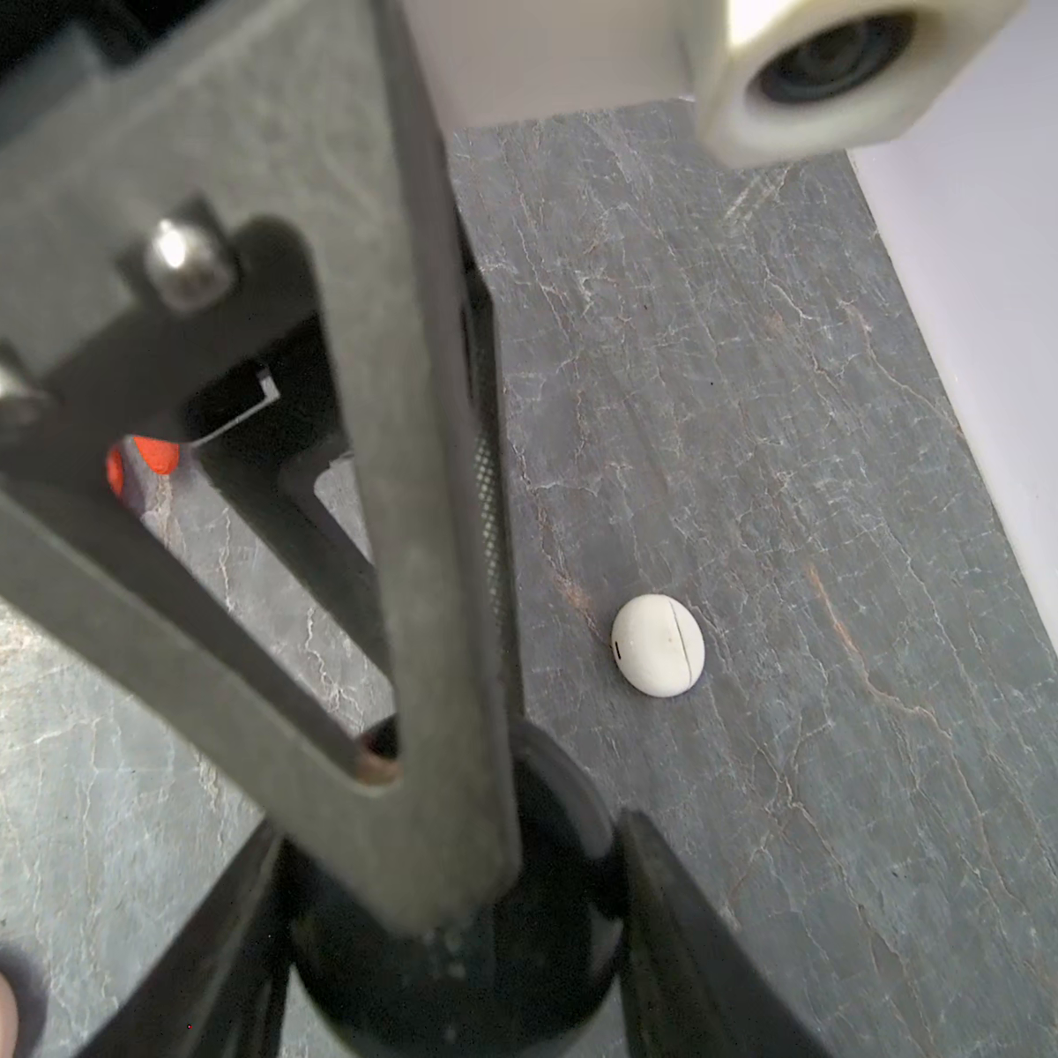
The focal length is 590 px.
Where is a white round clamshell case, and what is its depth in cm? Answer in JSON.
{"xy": [659, 644], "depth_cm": 30.5}
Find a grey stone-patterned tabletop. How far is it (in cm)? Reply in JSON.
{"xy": [785, 438], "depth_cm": 41.1}
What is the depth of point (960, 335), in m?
0.493
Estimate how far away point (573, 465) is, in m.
0.354
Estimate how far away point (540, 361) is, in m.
0.376
